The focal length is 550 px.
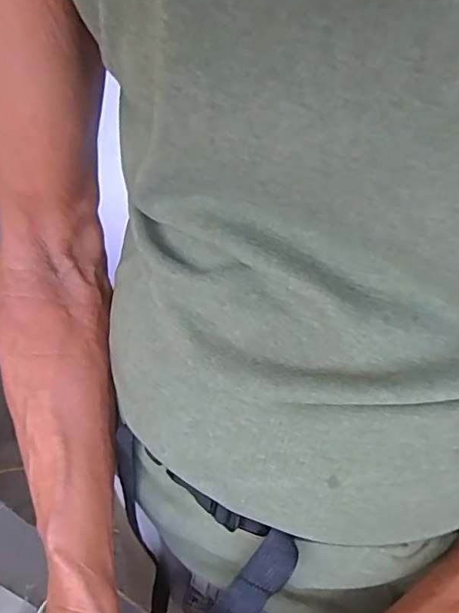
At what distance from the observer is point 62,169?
0.31m

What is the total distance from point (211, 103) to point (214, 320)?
0.331ft

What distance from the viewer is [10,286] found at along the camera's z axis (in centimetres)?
34.8

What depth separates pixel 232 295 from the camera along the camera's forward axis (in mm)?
267

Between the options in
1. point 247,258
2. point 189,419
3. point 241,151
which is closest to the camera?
point 241,151

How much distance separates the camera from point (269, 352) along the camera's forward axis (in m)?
0.26

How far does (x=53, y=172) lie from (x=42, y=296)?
8.2 centimetres

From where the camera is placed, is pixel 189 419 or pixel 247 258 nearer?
pixel 247 258

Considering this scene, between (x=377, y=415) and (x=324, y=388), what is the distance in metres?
0.03

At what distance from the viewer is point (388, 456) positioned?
253 millimetres

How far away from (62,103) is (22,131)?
26 mm

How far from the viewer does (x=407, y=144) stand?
18.7 cm

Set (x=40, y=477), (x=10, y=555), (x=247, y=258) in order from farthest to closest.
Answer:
(x=10, y=555)
(x=40, y=477)
(x=247, y=258)

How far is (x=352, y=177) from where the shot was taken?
20.2 centimetres

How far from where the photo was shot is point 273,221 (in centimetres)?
25.6

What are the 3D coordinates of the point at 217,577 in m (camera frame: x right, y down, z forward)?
(-0.009, 0.186, 0.350)

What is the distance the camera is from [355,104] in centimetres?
18.8

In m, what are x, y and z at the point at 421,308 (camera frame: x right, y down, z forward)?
(0.085, 0.004, 0.252)

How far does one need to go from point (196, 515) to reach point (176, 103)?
23.1 centimetres

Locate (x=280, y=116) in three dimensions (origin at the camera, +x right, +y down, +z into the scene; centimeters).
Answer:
(1.7, -6.3, 20.0)

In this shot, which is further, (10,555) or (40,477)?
(10,555)

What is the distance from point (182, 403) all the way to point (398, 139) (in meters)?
0.16

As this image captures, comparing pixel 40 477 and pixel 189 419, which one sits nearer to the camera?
pixel 189 419
